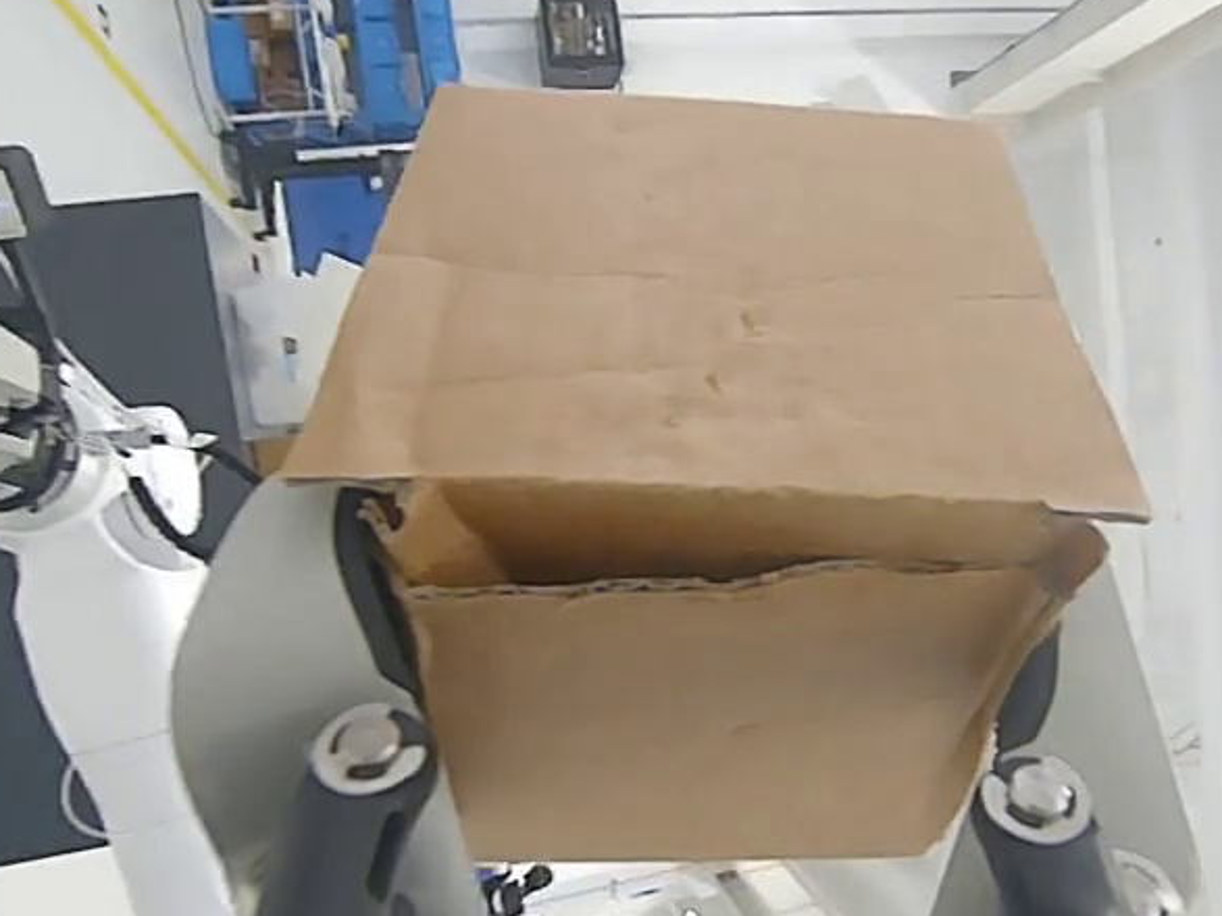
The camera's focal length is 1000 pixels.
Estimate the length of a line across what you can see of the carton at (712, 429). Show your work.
True size ~ 10.7 cm
Endpoints: (707, 861), (716, 103)
Size in the image = sqrt((716 - 707)**2 + (861 - 103)**2) = 758 px
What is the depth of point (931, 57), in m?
7.39
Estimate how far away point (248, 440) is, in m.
1.20
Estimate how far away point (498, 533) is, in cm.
10.1
